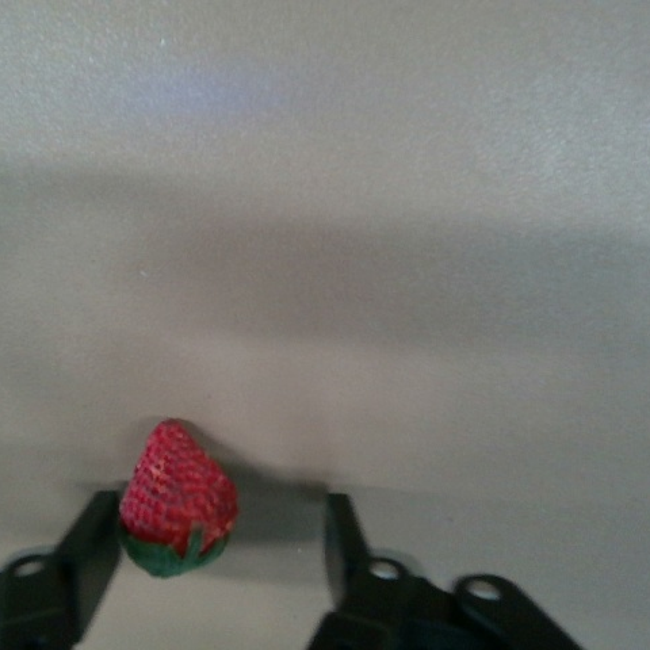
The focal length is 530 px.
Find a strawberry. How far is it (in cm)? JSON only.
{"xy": [178, 508], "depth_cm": 13.0}
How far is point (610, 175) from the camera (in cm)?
13.0
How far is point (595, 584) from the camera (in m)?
0.17
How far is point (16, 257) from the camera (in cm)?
13.7
